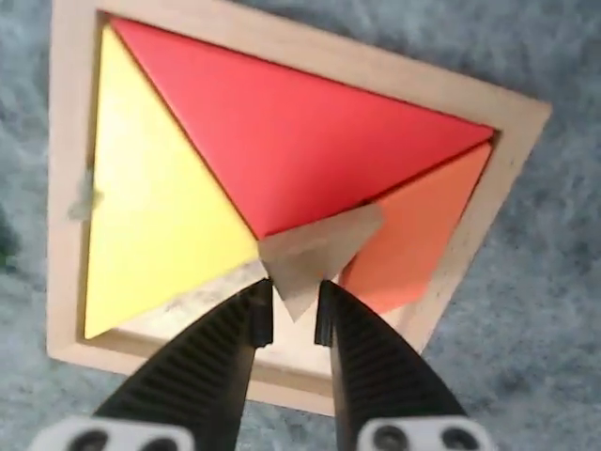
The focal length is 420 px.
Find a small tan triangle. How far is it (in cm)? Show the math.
Location: (319, 246)
Edge pixels: (273, 282), (382, 224)
Apparent span = √((382 - 273)² + (282 - 224)²) = 123 px
Real span ≈ 3.4 cm
Distance from the camera = focal length × real span / apparent span = 420 × 3.4 / 123 = 11.6 cm
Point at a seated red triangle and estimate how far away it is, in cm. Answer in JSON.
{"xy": [281, 132], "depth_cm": 10.8}
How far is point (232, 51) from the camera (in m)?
0.101
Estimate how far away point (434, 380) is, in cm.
9.0
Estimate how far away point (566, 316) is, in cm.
14.3
